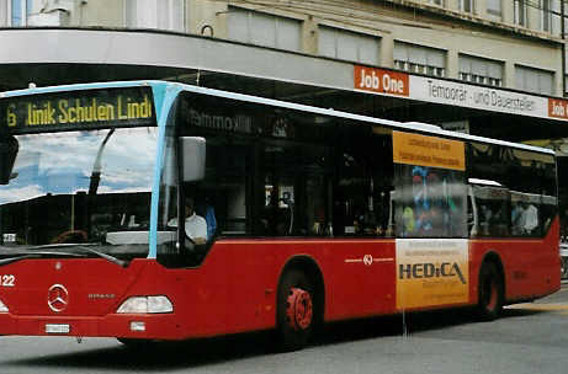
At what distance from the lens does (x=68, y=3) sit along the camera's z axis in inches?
1068

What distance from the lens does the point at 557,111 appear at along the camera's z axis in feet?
118

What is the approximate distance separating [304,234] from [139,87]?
10.1 ft

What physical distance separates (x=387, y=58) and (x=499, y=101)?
400cm

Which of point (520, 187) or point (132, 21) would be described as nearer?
point (520, 187)

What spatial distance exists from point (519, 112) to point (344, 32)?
17.1 ft

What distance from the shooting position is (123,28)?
2531cm

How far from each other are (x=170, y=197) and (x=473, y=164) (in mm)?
7449

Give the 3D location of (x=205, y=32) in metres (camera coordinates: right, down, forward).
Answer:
(-1.80, -3.53, 29.24)

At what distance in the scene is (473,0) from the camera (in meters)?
41.1

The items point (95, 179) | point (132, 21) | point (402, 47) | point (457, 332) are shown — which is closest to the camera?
point (95, 179)

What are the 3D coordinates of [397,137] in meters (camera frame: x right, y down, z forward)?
(1.51, -0.67, 17.08)

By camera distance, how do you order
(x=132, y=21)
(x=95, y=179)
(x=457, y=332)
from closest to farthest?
1. (x=95, y=179)
2. (x=457, y=332)
3. (x=132, y=21)

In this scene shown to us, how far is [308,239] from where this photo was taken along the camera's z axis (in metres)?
15.1

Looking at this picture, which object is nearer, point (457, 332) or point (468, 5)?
point (457, 332)

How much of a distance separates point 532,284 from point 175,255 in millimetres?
9840

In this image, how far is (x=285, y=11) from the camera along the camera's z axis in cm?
3242

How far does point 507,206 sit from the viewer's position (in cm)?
2006

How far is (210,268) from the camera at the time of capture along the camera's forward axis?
43.5 ft

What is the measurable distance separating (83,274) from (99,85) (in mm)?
1947

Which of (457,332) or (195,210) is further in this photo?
(457,332)

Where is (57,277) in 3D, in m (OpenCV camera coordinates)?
(-2.27, 0.90, 12.93)

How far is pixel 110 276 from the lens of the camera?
12747 millimetres
